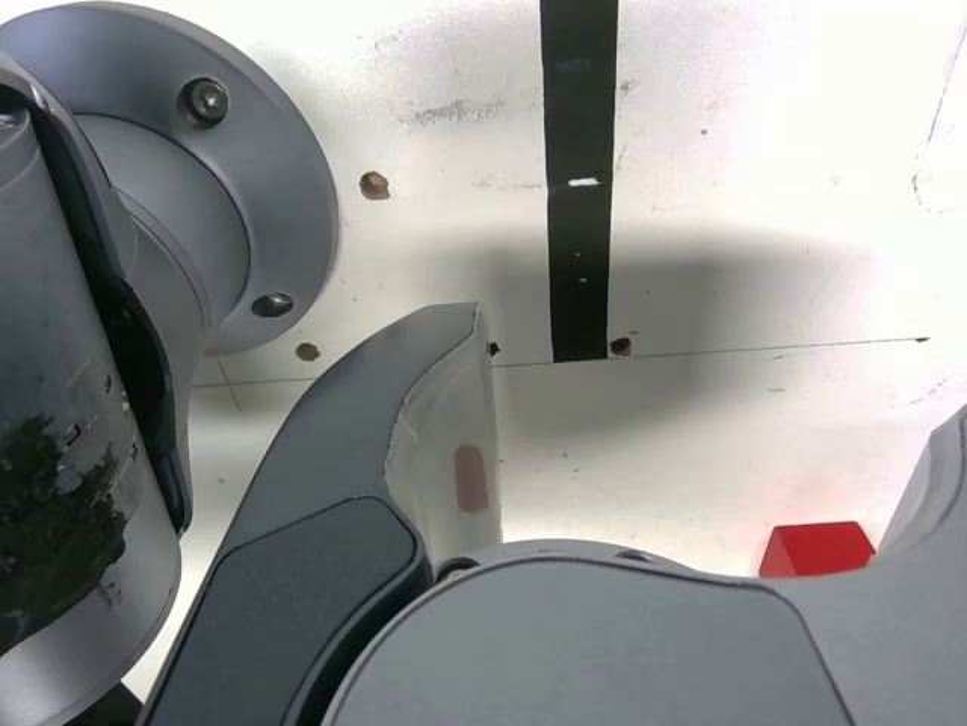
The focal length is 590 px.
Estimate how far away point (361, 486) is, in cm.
7.8
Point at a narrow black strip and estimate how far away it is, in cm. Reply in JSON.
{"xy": [579, 29], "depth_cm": 15.3}
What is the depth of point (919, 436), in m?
0.246
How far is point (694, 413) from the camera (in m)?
0.238
